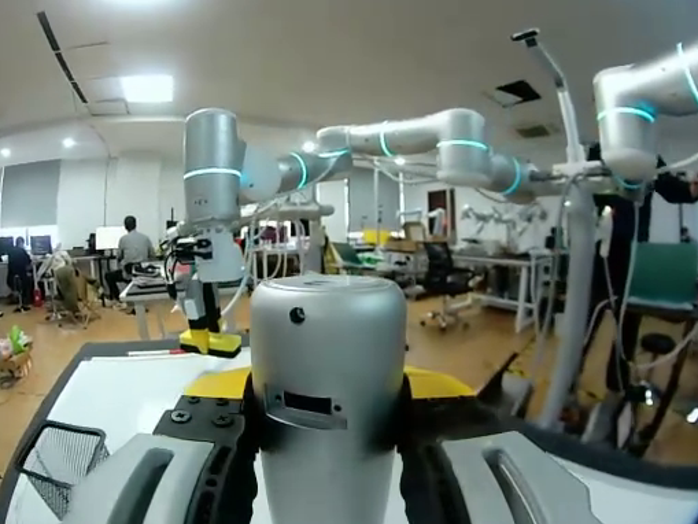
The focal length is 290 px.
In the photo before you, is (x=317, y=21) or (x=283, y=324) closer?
(x=283, y=324)

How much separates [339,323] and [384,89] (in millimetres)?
3386

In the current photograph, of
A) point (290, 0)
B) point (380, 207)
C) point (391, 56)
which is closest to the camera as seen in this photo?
point (290, 0)

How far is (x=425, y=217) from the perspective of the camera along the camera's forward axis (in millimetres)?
5009

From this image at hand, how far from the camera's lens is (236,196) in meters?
0.429

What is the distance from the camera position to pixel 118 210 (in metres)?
3.533

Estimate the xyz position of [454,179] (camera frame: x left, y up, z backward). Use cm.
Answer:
(-24.3, 18.6, -61.4)

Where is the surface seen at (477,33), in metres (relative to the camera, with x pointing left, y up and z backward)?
(-1.073, 1.799, -1.615)

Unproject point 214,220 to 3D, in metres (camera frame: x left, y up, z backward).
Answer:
(0.203, 0.062, -0.404)

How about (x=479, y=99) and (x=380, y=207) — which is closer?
(x=479, y=99)

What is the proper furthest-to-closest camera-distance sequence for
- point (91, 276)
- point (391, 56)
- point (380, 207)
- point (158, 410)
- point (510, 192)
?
1. point (380, 207)
2. point (91, 276)
3. point (391, 56)
4. point (510, 192)
5. point (158, 410)

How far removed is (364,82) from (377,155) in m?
2.520

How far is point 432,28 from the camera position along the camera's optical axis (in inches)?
65.28

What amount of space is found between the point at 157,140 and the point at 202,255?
4504 mm

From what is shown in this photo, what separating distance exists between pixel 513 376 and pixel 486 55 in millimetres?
2545

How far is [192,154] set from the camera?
386 millimetres

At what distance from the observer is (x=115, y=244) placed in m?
3.419

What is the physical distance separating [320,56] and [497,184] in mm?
2327

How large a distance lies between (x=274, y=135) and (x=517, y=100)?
3470mm

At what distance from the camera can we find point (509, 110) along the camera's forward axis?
294.1cm

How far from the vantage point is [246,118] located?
11.451 ft

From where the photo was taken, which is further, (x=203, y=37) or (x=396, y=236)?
(x=396, y=236)

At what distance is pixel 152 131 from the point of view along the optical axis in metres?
3.102
